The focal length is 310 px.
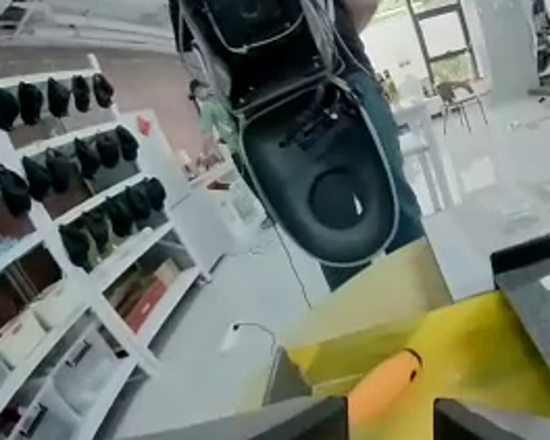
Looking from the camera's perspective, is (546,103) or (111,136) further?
(546,103)

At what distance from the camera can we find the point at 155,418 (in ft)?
5.03

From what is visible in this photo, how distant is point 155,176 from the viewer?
274.8 cm

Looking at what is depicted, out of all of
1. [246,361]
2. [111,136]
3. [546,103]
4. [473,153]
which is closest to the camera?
[246,361]

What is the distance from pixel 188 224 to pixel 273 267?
38.06 inches

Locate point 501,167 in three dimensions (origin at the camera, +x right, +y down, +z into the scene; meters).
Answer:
(1.825, -0.482, 2.153)

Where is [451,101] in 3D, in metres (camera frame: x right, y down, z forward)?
(2.348, -1.751, 3.844)

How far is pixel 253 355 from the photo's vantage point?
1.62 meters

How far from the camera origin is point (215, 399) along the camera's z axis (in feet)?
4.75

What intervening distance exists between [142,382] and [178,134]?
131.77 inches

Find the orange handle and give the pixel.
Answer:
(384, 382)

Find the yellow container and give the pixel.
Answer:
[505, 347]

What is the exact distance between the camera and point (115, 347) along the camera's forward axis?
1.89 m

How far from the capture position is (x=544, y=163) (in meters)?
1.85

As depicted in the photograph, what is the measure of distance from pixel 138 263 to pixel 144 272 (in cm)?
12.4

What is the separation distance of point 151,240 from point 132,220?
23.9cm

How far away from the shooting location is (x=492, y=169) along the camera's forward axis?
2.19 metres

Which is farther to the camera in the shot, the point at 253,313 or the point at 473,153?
the point at 473,153

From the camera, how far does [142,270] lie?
110.14 inches
